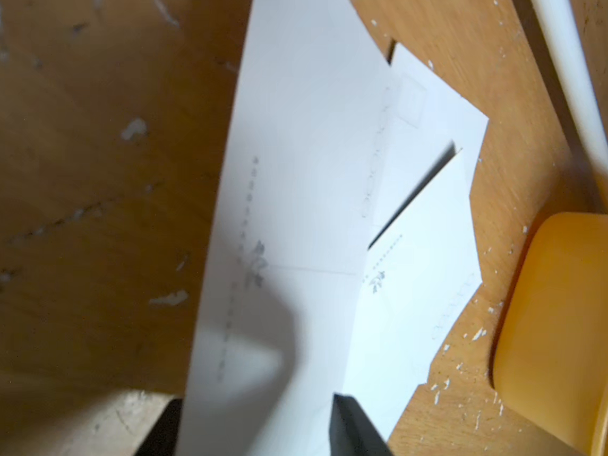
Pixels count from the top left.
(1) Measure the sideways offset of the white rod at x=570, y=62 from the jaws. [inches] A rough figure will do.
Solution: Right: 7 inches.
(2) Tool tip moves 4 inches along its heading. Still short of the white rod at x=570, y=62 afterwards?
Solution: Yes.
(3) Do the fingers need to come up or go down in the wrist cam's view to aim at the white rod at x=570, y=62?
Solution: Up.
